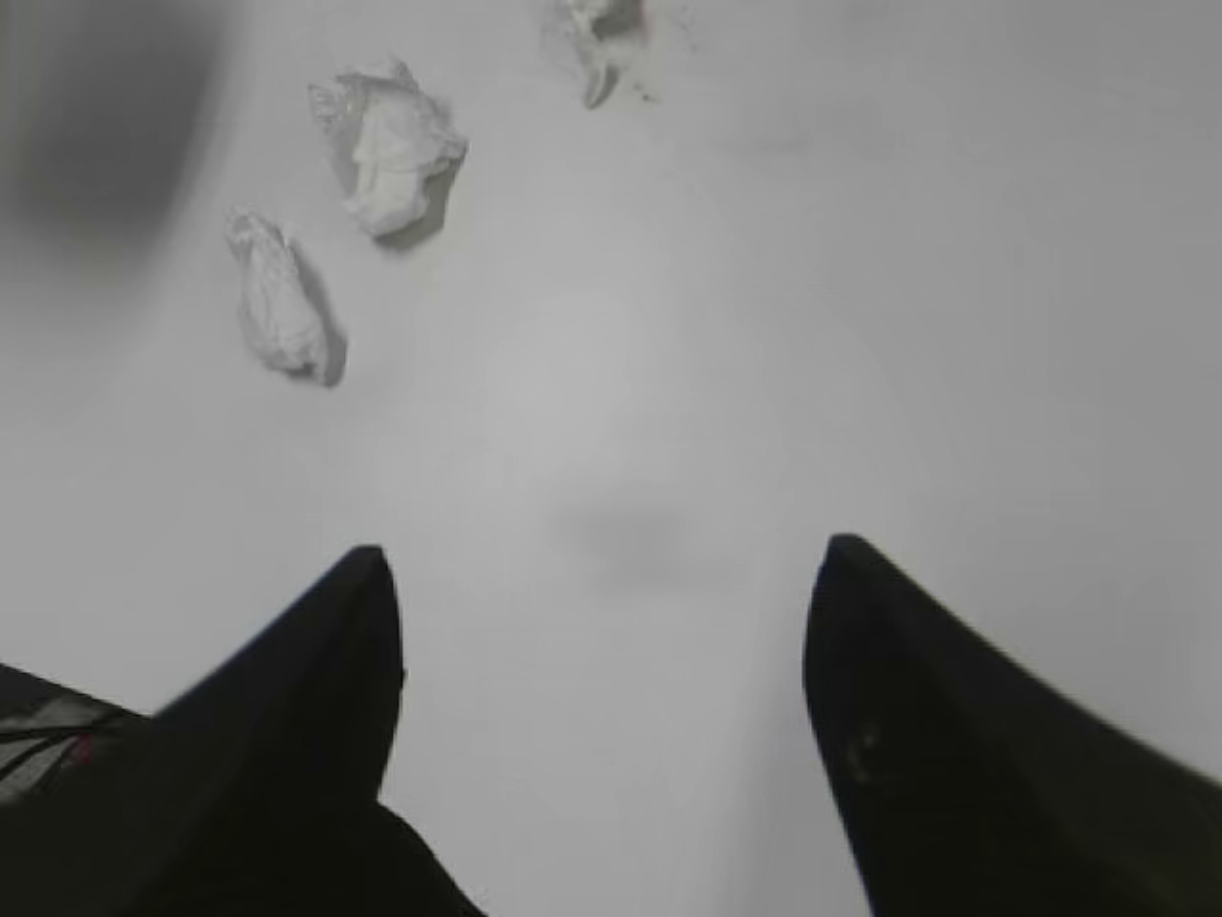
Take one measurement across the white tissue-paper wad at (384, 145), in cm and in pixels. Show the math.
Actual size ≈ 4.5 cm
Edges: (333, 165), (449, 122)
Size in pixels = √((449 - 333)² + (165 - 122)²) = 124 px
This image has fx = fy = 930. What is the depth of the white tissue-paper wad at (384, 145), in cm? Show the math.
Depth = focal length × actual size / size in pixels = 930 × 4.5 / 124 = 33.8 cm
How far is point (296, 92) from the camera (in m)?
0.374
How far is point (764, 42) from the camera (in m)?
0.337
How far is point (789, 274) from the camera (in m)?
0.324
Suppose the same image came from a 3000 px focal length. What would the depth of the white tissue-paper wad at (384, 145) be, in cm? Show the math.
Depth = focal length × actual size / size in pixels = 3000 × 4.5 / 124 = 108.9 cm
